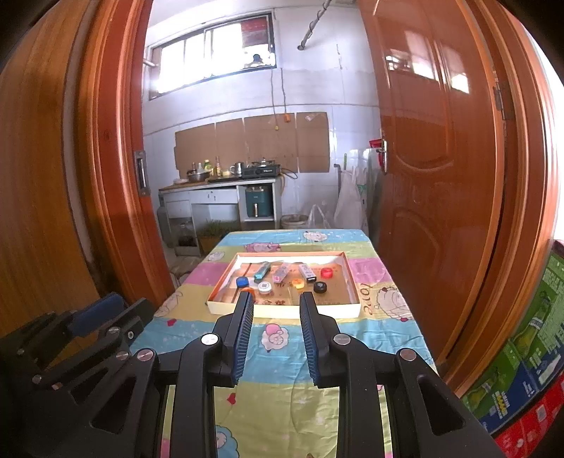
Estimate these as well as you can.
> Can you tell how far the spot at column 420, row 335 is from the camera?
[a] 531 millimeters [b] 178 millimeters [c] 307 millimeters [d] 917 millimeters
[c] 307 millimeters
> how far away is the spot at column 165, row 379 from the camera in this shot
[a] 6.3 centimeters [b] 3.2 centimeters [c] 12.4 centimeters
[a] 6.3 centimeters
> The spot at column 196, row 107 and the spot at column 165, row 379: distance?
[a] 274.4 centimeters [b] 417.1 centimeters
[a] 274.4 centimeters
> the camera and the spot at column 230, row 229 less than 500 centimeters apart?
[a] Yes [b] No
[a] Yes
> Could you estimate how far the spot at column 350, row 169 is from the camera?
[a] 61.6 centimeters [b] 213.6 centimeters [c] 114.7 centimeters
[b] 213.6 centimeters
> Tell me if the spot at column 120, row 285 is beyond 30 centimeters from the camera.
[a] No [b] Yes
[b] Yes
